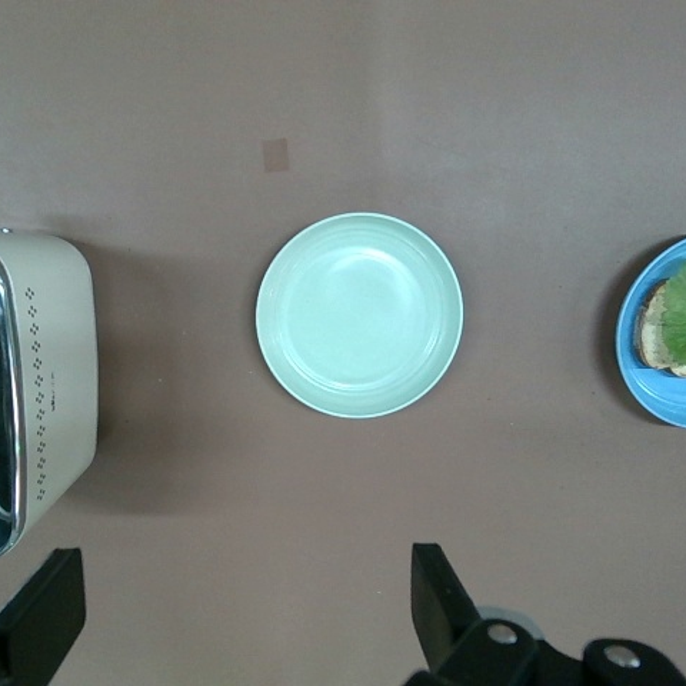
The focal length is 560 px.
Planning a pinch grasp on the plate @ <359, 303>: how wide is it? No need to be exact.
about 20 cm
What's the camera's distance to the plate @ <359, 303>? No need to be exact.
about 54 cm
